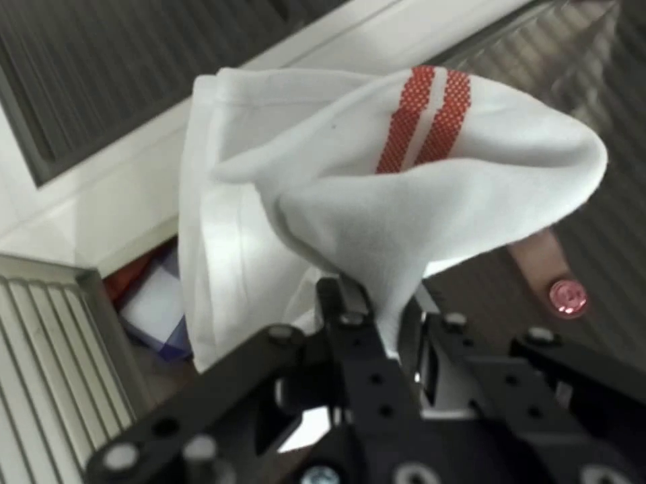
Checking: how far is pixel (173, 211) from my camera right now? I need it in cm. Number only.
26.9
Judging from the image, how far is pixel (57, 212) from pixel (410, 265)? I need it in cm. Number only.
22.0
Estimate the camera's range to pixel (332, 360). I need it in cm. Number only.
11.8
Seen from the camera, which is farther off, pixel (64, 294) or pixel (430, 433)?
pixel (64, 294)
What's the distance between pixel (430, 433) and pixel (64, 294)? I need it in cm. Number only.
21.2
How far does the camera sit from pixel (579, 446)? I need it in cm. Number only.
8.2
